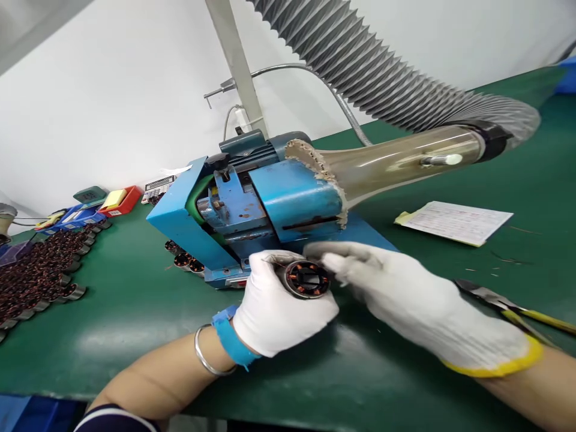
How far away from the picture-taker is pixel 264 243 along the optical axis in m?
0.278

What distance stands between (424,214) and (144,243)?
25.32 inches

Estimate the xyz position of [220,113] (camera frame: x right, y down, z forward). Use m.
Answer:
(-0.214, -0.465, 0.611)

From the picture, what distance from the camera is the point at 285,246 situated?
0.293 metres

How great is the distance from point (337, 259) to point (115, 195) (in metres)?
0.908

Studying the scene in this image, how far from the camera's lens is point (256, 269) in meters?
0.201

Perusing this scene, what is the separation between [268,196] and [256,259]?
9.5 cm

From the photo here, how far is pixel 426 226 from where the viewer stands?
16.22 inches

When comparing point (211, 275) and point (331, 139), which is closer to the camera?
point (211, 275)

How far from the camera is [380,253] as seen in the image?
236 millimetres

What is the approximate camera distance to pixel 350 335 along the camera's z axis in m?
0.392

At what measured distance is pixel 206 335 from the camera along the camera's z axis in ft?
0.650

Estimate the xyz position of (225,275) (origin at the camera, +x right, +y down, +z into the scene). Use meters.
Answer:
(-0.095, 0.130, 0.300)

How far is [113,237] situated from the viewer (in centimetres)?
51.2

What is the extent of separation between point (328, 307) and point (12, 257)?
3.763ft

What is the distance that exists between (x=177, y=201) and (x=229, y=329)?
196 mm

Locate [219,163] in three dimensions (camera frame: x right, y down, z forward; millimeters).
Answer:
(-101, -111, 287)

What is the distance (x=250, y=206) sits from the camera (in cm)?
24.7

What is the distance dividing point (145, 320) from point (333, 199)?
16.48 inches
